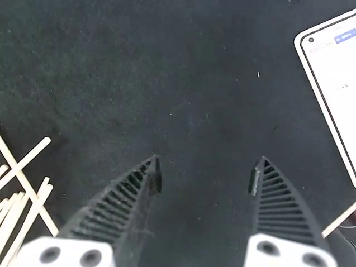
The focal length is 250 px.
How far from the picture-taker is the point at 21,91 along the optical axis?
0.23 m

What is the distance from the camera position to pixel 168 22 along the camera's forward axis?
0.24 meters

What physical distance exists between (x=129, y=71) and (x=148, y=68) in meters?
0.02

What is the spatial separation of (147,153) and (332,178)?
0.18m

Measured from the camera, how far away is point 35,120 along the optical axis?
0.23 meters

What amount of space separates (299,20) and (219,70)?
0.294 ft

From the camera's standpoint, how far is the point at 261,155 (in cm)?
24.5

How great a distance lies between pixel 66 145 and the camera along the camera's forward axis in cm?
23.7

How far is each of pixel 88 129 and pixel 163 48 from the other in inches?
4.10

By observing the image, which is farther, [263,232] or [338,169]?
[338,169]

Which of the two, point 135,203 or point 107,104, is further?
point 107,104

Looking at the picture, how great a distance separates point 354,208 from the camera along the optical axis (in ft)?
0.82

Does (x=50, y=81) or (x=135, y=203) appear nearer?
(x=135, y=203)

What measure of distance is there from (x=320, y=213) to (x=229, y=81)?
0.15 meters

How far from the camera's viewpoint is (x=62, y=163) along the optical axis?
237mm

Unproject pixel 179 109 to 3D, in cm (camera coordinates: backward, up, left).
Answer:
(-24.0, 2.3, -0.2)

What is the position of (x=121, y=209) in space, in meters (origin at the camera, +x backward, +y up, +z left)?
(-0.097, -0.029, 0.021)

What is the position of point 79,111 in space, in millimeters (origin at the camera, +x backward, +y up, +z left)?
(-237, 20, 91)

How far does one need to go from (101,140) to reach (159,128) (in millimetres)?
55

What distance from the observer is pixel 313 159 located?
0.810 feet

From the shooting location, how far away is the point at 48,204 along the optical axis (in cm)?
23.7
